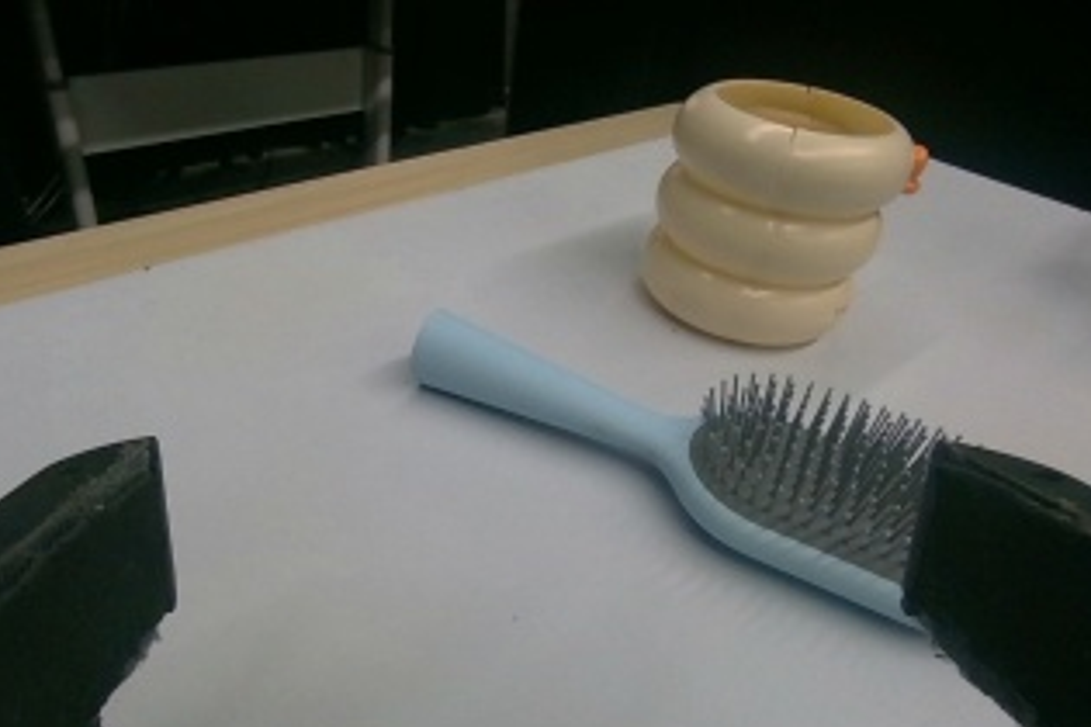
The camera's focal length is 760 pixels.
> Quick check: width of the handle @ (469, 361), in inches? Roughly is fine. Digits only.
1
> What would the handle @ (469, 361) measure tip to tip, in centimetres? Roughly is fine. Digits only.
10
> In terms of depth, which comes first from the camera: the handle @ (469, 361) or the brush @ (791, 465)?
brush
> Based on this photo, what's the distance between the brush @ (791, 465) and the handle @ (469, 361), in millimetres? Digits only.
120
